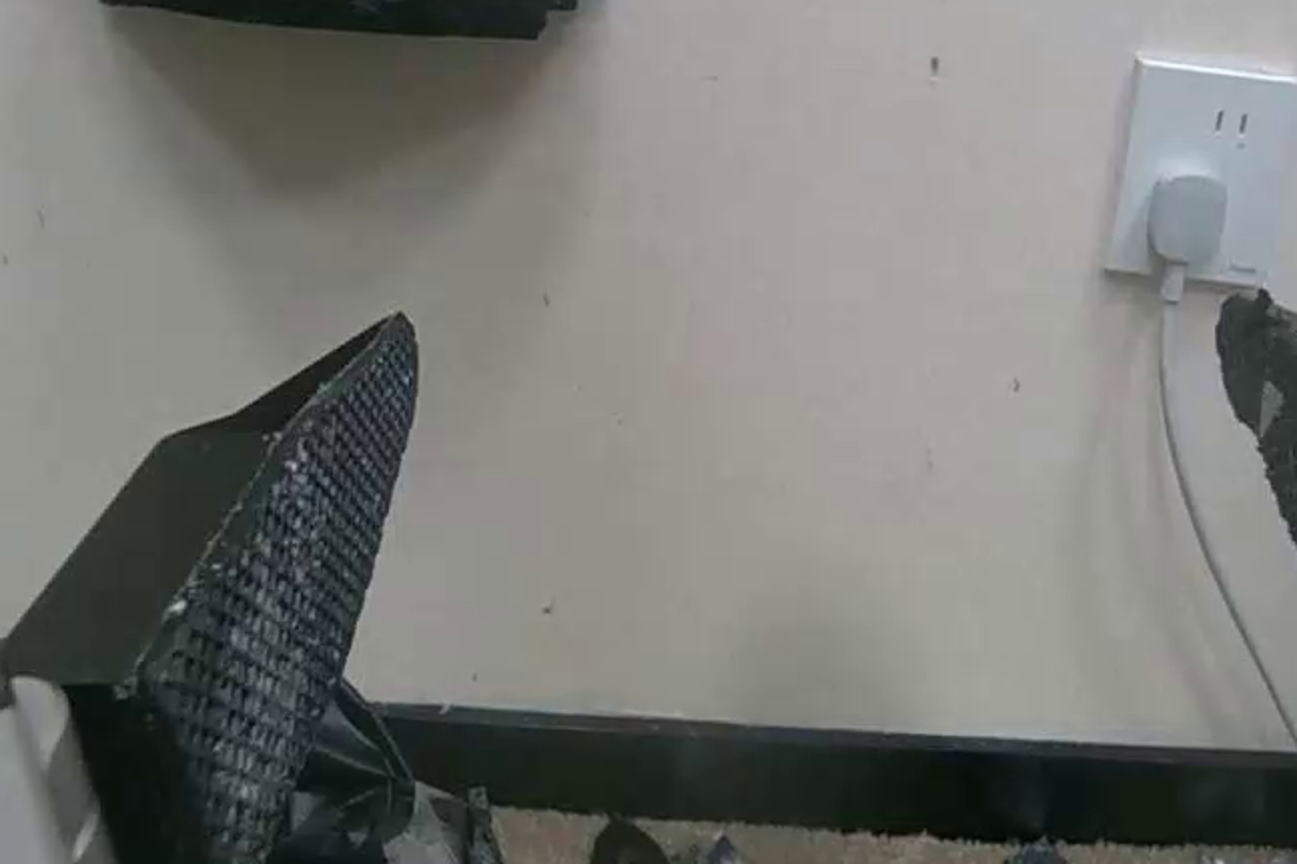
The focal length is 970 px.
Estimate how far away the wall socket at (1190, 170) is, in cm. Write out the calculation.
Actual span ≈ 9.3 cm
Opposite edges: (1123, 160), (1283, 186)
Span in the image = √((1283 − 1123)² + (186 − 160)²) = 162 px
Distance from the camera = focal length × actual span / span in the image = 970 × 9.3 / 162 = 55.7 cm
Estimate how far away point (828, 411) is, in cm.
56.7
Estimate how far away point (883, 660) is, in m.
0.61
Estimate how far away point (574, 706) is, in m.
0.62
